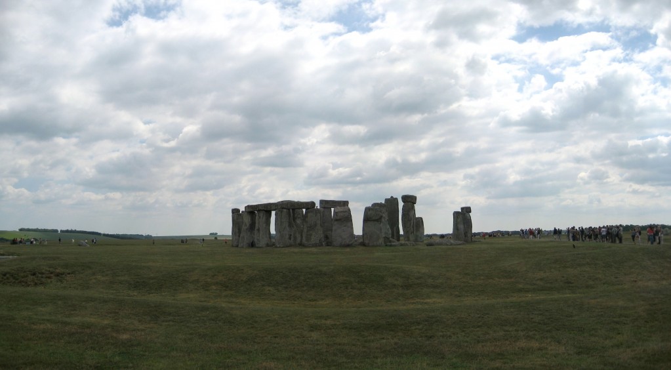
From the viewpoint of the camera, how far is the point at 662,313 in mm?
17250

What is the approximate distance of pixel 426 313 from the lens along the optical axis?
1891cm

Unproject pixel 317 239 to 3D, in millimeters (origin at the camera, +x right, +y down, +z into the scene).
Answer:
(-1529, 4504, 45156)

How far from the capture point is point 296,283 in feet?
83.8

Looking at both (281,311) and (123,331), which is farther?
(281,311)

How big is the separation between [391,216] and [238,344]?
1420 inches

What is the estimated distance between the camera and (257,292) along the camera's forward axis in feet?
80.7

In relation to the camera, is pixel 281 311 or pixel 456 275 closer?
pixel 281 311

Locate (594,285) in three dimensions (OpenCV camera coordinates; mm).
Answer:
(11782, 4579, 24672)

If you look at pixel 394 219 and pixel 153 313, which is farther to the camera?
pixel 394 219

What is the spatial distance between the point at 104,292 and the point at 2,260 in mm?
11275

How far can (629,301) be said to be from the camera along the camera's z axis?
62.5 feet

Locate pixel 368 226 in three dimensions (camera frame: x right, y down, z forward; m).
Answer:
(2.68, 3.34, 43.47)

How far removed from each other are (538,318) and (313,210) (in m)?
29.4

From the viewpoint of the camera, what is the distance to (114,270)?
28109 mm

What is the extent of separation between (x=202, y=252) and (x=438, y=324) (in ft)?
94.2

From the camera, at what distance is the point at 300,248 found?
42.0 m

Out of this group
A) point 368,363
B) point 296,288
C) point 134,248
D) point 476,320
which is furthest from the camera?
point 134,248

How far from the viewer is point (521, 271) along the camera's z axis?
1096 inches

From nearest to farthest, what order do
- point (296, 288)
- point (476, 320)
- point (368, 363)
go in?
point (368, 363)
point (476, 320)
point (296, 288)

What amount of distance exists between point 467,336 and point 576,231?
117 ft

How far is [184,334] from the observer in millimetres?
16984

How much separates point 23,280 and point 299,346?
1714 centimetres
